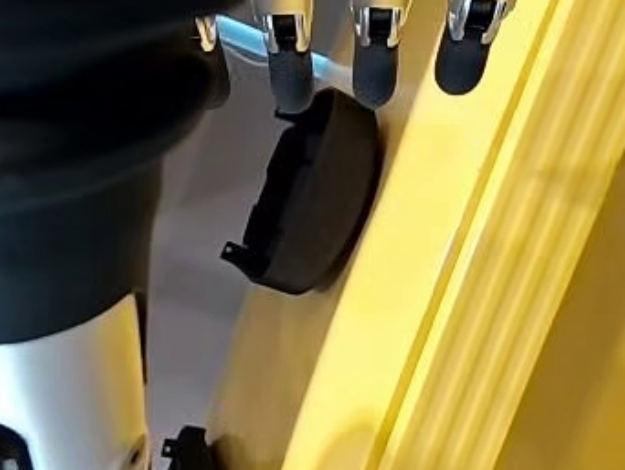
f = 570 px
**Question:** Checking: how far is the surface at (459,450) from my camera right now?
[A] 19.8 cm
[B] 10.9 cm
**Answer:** [A]

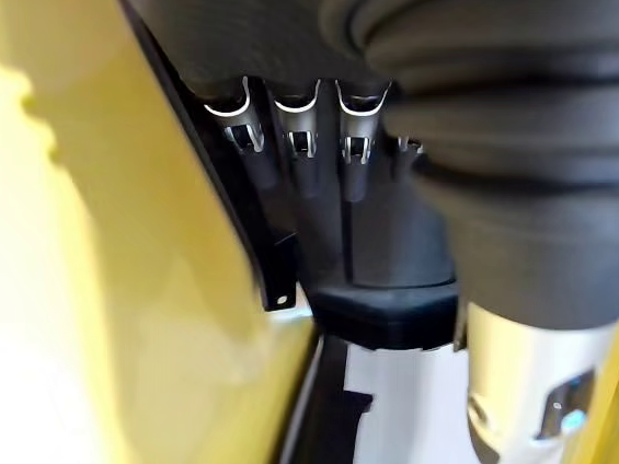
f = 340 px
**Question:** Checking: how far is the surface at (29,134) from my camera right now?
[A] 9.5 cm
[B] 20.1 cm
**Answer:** [A]

